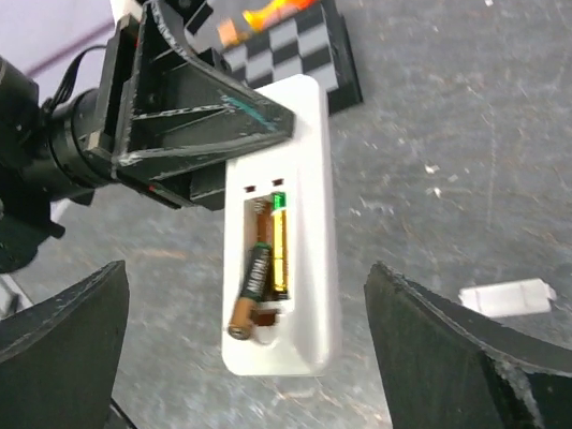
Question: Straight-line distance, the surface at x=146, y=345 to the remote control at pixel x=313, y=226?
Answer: 36.7 cm

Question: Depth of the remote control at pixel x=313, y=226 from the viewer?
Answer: The camera is 18.6 cm from the remote control at pixel x=313, y=226.

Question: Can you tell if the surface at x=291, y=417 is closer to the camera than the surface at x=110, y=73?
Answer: No.

